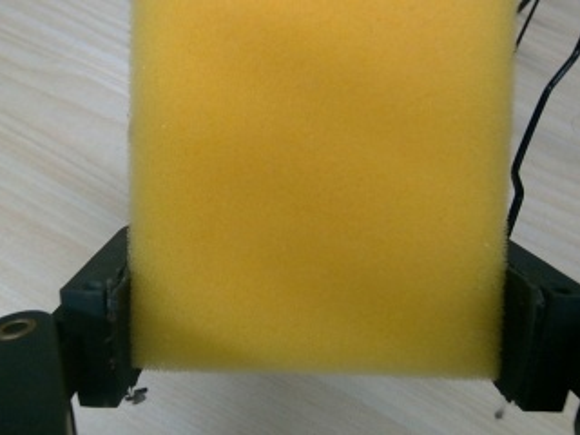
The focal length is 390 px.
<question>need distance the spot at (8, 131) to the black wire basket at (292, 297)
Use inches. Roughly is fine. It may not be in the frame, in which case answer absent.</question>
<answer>absent</answer>
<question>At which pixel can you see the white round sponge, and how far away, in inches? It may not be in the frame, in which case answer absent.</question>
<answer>absent</answer>
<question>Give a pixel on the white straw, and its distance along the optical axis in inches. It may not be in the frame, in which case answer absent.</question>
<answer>absent</answer>
<question>distance from camera to the sponge at (319, 182), in inches? Roughly is fine. It may not be in the frame, in which case answer absent.</question>
<answer>about 3 inches</answer>
